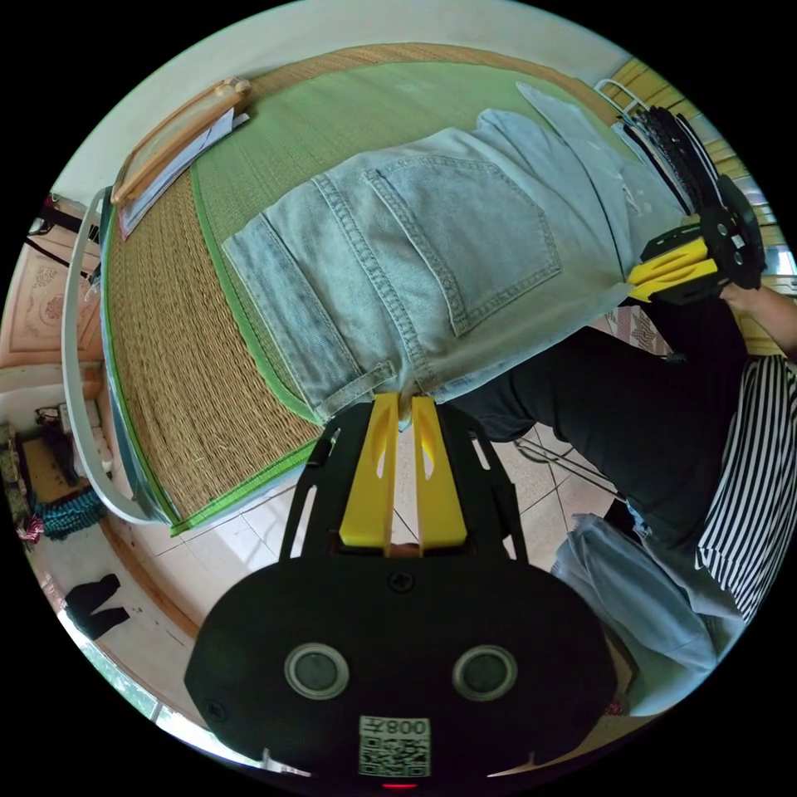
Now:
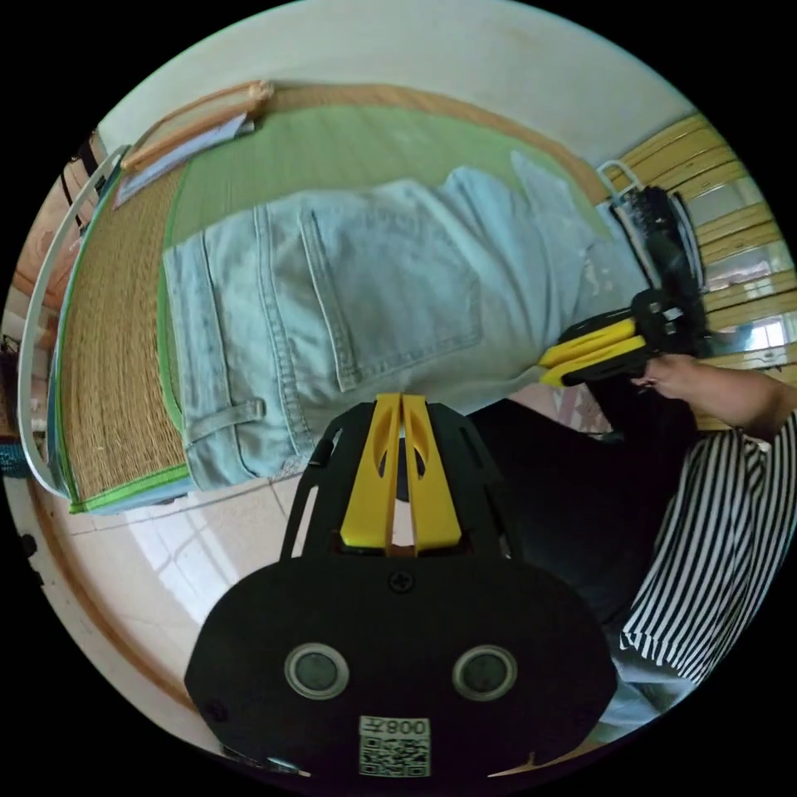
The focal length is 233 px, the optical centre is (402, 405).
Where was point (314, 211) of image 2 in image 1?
[378, 169]
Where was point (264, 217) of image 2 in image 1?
[329, 185]
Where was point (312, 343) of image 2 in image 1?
[424, 296]
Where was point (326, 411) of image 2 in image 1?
[446, 358]
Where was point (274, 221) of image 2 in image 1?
[341, 186]
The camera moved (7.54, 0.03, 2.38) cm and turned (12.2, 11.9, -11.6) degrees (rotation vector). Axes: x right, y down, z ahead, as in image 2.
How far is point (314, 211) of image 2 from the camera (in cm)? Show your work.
Match in image 1: (378, 169)
Lens distortion: too large to triangulate
Estimated depth ≈ 19.3 cm
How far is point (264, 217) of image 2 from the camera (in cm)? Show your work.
Match in image 1: (329, 185)
Lens distortion: too large to triangulate
Estimated depth ≈ 17.5 cm
